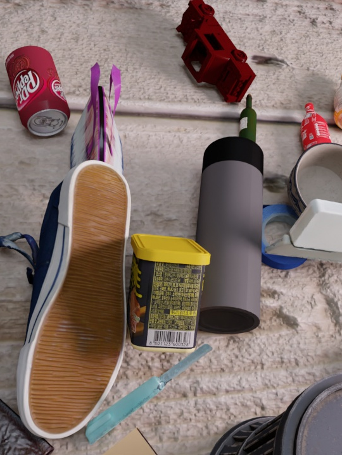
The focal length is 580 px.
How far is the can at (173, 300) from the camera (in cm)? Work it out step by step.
Edges: (170, 236), (170, 352)
Real span parallel to the image plane ≈ 12.4 cm
Span in the image = 352 - 236 = 116 px
Distance = focal length · real span / span in the image = 580 · 12.4 / 116 = 62.0 cm
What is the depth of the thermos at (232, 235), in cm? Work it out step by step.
Edges: (230, 136), (226, 333)
Real span parallel to the image plane ≈ 24.6 cm
Span in the image = √((230 - 226)² + (333 - 136)²) = 197 px
Distance = focal length · real span / span in the image = 580 · 24.6 / 197 = 72.4 cm
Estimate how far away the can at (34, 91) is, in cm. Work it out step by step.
Edges: (22, 47), (52, 136)
Real span parallel to the image plane ≈ 12.5 cm
Span in the image = √((52 - 22)² + (136 - 47)²) = 94 px
Distance = focal length · real span / span in the image = 580 · 12.5 / 94 = 77.1 cm
